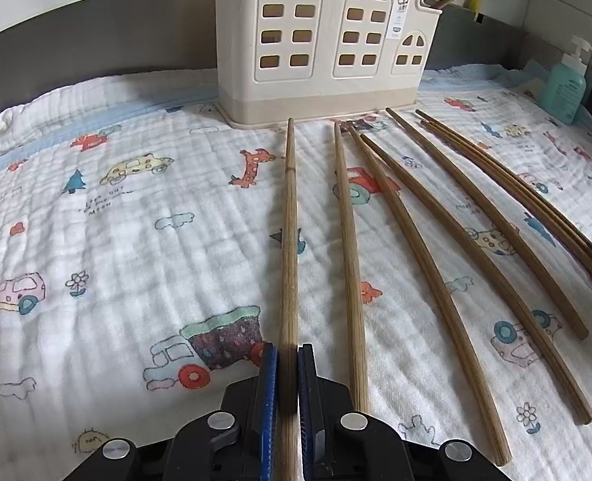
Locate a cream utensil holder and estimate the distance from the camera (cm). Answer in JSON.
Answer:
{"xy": [323, 27], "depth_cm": 20.5}

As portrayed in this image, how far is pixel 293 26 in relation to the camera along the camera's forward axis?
19.7cm

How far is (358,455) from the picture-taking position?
0.063 metres

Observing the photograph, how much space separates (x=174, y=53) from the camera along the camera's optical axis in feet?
0.929

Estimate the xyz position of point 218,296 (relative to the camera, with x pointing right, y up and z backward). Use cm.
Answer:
(-3.3, -2.4, -14.1)

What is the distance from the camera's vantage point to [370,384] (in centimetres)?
12.0

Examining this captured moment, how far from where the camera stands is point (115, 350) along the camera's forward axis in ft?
0.388

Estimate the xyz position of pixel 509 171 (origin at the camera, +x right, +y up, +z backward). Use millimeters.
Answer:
(176, 60, -237)

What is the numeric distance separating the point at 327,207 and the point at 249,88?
0.109 metres

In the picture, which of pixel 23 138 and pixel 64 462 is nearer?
pixel 64 462

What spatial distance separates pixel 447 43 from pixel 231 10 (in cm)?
38.7

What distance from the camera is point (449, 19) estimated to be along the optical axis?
1.263 feet

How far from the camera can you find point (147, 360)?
0.385 ft

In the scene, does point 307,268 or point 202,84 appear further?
point 202,84

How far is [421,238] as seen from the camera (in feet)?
0.566

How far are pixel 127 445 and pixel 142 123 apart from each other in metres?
0.248

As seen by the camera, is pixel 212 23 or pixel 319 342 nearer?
pixel 319 342

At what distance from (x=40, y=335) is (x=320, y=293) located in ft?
0.428
